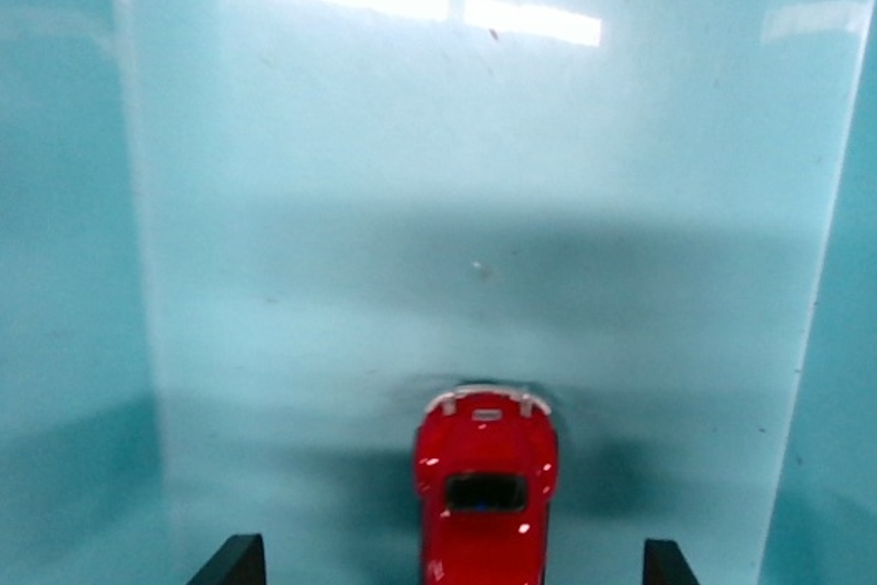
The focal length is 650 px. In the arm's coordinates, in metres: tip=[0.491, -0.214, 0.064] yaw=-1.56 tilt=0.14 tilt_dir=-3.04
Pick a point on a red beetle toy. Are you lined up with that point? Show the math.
Red beetle toy: at (482, 549)
Spot straight below the gripper: (463, 499)
Gap right in the image ≈ 0.005 m
Gap up in the image ≈ -0.015 m
Image right, in the arm's axes = (cos(yaw), sin(yaw)) = (cos(-1.56), sin(-1.56)) = (0.011, -1.000)
Image up, in the arm's axes = (-sin(yaw), cos(yaw)) = (1.000, 0.011)
Move = gap right * image right + gap up * image up = 0.005 * (0.011, -1.000) + (-0.015) * (1.000, 0.011) = (-0.015, -0.005) m
New position = tip + move = (0.491, -0.214) + (-0.015, -0.005) = (0.476, -0.219) m
Length of the move = sqrt((-0.015)^2 + (-0.005)^2) = 0.016 m
Lined up (within 0.02 m)? 0.016 < 0.02, so yes
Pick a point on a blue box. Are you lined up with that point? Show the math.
Blue box: at (465, 186)
Spot straight below the gripper: (463, 499)
Gap right in the image ≈ 0.002 m
Gap up in the image ≈ 0.089 m
Image right, in the arm's axes = (cos(yaw), sin(yaw)) = (cos(-1.56), sin(-1.56)) = (0.011, -1.000)
Image up, in the arm's axes = (-sin(yaw), cos(yaw)) = (1.000, 0.011)
Move = gap right * image right + gap up * image up = 0.002 * (0.011, -1.000) + 0.089 * (1.000, 0.011) = (0.089, -0.001) m
New position = tip + move = (0.491, -0.214) + (0.089, -0.001) = (0.580, -0.215) m
Length of the move = sqrt(0.089^2 + (-0.001)^2) = 0.089 m
Lined up (within 0.02 m)? 0.089 >= 0.02, so no
